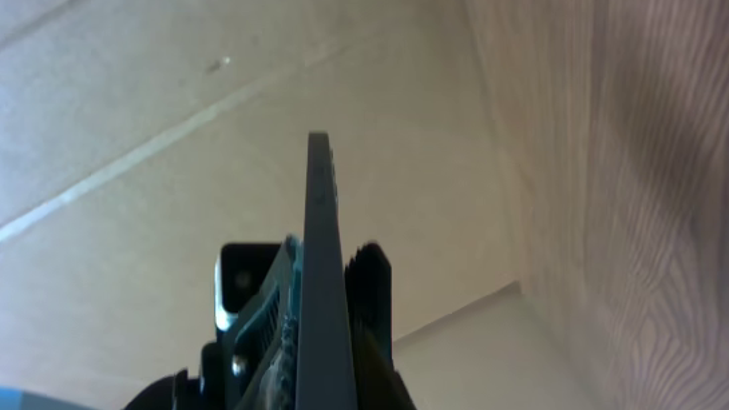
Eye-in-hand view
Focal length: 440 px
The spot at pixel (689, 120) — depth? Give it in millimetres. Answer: 241 millimetres
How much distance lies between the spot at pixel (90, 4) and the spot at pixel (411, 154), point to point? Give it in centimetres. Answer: 35.1 centimetres
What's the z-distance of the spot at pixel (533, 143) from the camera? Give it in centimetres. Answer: 44.5 centimetres
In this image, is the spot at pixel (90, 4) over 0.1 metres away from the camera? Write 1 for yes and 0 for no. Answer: 1
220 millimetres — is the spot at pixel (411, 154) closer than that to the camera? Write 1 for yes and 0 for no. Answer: 0
